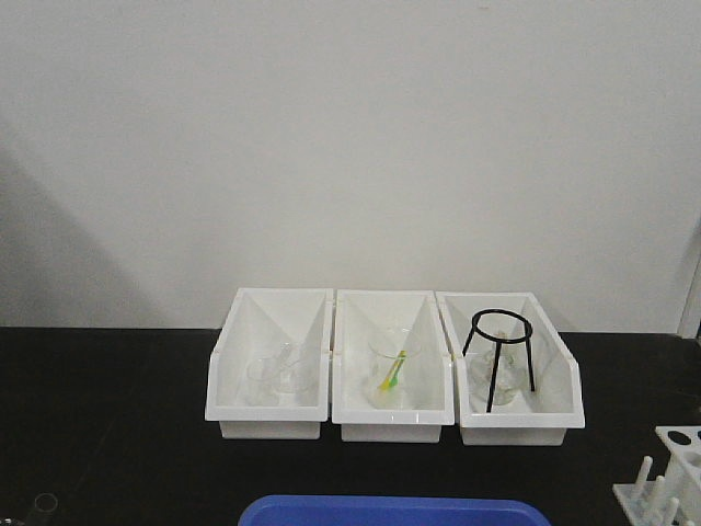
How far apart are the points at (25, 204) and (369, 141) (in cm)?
56.3
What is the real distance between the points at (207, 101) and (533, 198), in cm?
52.9
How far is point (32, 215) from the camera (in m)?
0.880
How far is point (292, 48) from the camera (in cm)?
77.4
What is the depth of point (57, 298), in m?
0.948
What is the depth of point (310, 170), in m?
0.844
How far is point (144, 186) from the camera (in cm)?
86.3
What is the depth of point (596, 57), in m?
0.774
